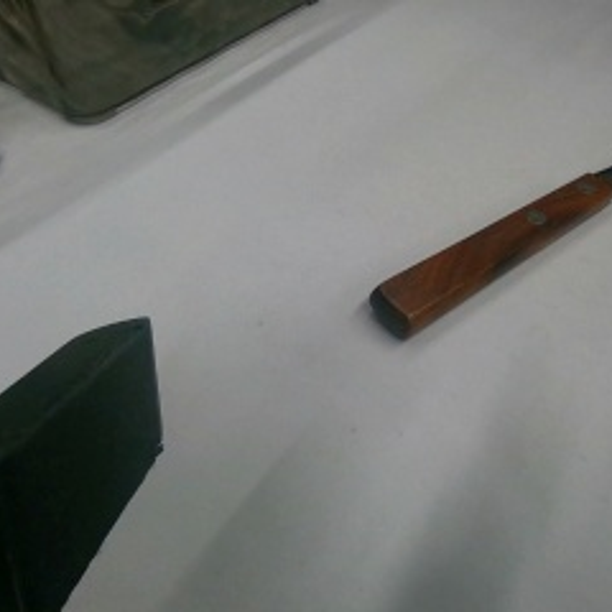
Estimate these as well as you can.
Question: How wide does the hand have to open to take the handle? [cm]
Answer: About 1.4 centimetres.

